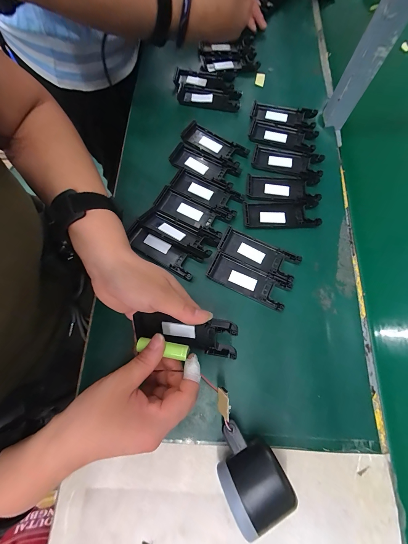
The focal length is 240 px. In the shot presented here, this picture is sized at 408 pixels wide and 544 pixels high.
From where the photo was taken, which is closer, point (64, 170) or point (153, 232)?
point (64, 170)

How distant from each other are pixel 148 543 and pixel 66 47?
0.679 meters

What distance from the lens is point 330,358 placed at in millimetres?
287

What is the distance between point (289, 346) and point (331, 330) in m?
0.058

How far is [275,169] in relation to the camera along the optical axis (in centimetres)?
36.8

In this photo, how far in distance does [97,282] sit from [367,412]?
327 mm

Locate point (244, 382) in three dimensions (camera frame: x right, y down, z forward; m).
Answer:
(0.047, 0.129, 0.282)

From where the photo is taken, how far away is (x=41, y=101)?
24.1 centimetres

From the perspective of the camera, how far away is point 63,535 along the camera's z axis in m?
0.232

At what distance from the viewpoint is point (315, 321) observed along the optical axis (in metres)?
0.299

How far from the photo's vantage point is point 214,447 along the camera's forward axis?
0.258m

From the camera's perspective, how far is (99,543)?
23.3cm

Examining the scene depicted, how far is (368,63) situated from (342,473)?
486 millimetres

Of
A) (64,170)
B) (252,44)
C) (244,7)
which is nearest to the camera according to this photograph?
(64,170)

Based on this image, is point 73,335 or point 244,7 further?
point 244,7

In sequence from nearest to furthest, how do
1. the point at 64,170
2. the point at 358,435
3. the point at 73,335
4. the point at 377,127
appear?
1. the point at 64,170
2. the point at 358,435
3. the point at 73,335
4. the point at 377,127

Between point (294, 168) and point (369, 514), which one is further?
point (294, 168)

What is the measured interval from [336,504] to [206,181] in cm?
40.4

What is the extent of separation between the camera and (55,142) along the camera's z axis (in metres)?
0.235

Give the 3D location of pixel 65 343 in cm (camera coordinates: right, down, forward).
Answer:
(-17.8, 9.2, 31.2)

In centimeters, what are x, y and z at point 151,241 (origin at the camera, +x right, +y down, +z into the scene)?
(-7.1, -4.1, 32.5)

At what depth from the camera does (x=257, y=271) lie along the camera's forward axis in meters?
0.317

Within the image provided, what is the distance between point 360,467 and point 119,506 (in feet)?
0.821
